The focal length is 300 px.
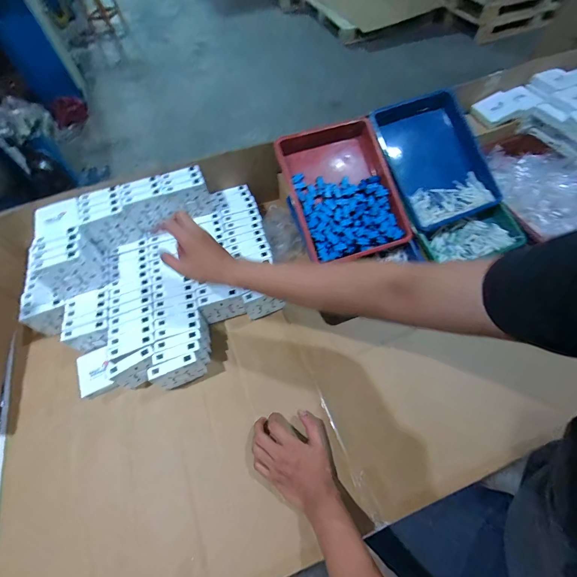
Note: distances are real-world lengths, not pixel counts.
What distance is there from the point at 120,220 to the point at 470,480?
0.811 metres

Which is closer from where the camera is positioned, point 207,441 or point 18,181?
point 207,441

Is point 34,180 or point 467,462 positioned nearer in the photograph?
point 467,462

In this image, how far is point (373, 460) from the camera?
53.7 centimetres

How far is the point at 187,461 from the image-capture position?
55.0cm

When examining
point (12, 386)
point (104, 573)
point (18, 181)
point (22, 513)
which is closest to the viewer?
point (104, 573)

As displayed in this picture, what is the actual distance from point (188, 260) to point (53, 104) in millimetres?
2500

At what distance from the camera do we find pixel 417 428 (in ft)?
1.808

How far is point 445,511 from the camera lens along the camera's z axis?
0.484 metres

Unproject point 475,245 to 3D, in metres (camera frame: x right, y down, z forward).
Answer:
(0.450, -0.105, 0.718)

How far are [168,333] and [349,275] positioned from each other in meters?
0.356

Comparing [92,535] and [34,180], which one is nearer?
[92,535]

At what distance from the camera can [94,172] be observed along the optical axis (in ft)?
6.176

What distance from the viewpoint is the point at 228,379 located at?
23.83 inches

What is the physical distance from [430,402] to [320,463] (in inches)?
9.32

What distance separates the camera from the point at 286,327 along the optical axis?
2.112 feet

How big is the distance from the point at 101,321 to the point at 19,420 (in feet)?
0.817

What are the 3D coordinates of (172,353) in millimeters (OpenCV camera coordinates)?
(-211, 118, 543)

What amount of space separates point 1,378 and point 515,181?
1281 millimetres

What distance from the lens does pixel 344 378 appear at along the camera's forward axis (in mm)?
601

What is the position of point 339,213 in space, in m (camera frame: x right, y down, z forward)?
(0.116, -0.173, 0.683)

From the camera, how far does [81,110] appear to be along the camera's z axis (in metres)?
2.181

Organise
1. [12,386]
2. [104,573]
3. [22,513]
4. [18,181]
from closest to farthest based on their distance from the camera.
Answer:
[104,573], [22,513], [12,386], [18,181]
